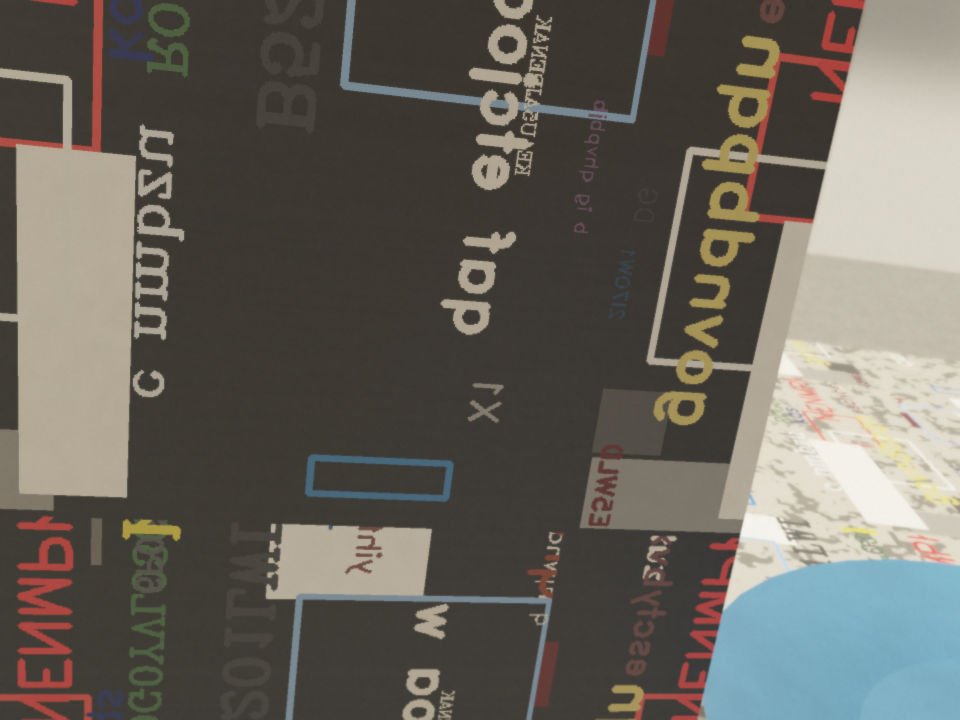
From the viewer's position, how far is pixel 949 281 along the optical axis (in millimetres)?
4680

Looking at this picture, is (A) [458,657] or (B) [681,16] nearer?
(B) [681,16]

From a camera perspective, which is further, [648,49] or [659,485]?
[659,485]

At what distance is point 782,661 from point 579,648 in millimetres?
136

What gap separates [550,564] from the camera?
27.1 cm

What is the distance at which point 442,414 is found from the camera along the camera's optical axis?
9.89 inches

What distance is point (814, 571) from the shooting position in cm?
44.5

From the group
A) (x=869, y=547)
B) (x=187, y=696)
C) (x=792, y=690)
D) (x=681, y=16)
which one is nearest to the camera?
(x=681, y=16)

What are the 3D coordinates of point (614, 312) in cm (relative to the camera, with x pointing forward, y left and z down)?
(25.0, -3.2, -1.1)

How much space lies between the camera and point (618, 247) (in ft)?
0.803

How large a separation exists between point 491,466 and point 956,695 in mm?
239

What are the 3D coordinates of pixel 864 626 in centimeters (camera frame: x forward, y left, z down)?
(41.8, -15.1, 10.5)

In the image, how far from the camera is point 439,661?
27.5 centimetres

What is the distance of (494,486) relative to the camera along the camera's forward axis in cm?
26.0

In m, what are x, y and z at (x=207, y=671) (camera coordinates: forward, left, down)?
(0.263, 0.068, 0.077)

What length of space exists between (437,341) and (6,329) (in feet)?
0.305

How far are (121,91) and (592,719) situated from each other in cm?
19.8

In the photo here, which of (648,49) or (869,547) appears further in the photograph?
(869,547)

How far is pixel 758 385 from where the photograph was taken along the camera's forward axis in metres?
0.264

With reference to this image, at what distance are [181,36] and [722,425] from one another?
0.507 ft

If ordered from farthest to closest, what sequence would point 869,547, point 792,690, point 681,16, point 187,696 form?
point 869,547
point 792,690
point 187,696
point 681,16

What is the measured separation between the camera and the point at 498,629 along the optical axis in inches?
10.80

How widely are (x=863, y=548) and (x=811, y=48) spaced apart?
1.090ft
